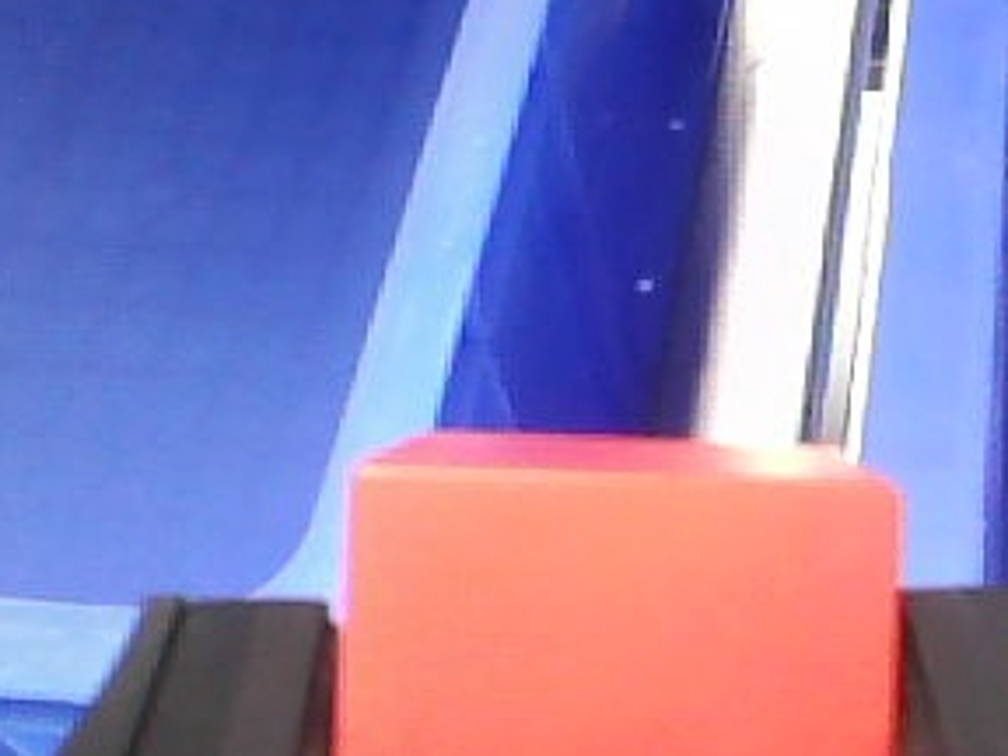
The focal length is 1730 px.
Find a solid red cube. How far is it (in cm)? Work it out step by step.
Pixel: (614, 736)
Endpoints: (333, 726), (892, 745)
Size in pixels = √((892 - 333)² + (745 - 726)²) = 559 px
Physical size ≈ 3.2 cm
Distance from the camera = focal length · physical size / size in pixels = 1730 · 3.2 / 559 = 9.9 cm
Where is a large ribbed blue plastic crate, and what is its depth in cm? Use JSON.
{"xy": [82, 159], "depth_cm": 53.2}
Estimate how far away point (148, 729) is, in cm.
9.6
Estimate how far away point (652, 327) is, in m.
0.450
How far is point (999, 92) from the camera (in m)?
0.283
